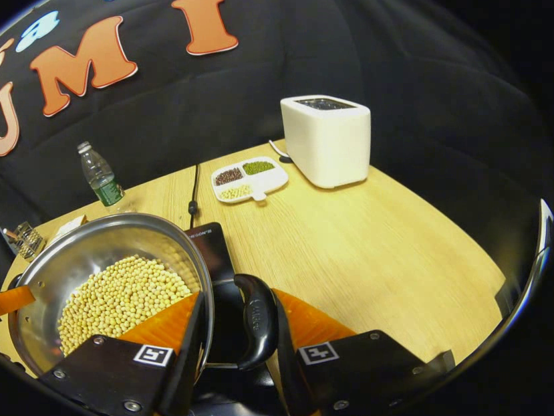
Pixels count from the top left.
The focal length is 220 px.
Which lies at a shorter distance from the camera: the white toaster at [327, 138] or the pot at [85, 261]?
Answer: pot
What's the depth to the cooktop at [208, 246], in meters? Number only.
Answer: 0.259
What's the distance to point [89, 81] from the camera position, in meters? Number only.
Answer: 0.323
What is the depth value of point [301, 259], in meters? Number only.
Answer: 0.283
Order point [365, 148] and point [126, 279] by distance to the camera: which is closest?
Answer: point [126, 279]
